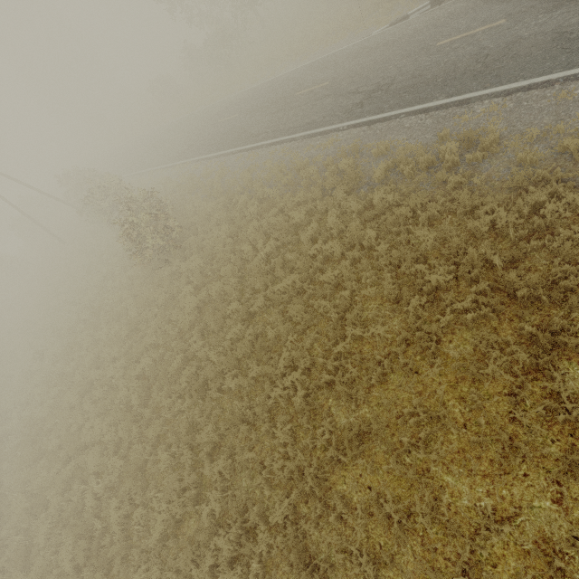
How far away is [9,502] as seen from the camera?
11047 mm

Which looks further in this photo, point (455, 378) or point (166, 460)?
point (166, 460)

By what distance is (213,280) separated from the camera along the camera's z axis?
1214 cm

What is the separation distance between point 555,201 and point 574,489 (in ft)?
19.1

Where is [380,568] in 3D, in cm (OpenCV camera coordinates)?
(159, 489, 507)

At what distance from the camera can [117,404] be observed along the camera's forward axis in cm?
1074

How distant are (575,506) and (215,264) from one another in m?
11.2

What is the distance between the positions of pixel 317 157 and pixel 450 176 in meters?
5.72

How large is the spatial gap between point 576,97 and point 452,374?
8.02 m

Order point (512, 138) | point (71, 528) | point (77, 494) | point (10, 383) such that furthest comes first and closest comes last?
point (10, 383) → point (77, 494) → point (71, 528) → point (512, 138)

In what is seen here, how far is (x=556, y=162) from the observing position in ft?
22.7

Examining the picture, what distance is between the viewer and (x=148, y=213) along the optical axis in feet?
43.9

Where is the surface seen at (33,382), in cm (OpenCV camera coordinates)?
(-1330, 483, 1507)

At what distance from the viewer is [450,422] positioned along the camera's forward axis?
546 cm

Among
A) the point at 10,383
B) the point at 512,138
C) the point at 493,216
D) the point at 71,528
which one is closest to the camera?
the point at 493,216

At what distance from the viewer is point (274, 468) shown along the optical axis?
6.50 metres

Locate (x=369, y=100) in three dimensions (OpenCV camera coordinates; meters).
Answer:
(3.35, -7.90, 12.12)

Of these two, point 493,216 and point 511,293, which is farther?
point 493,216

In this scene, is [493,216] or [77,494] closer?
[493,216]

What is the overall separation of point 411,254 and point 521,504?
16.6 feet

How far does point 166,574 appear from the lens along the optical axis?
22.6 ft
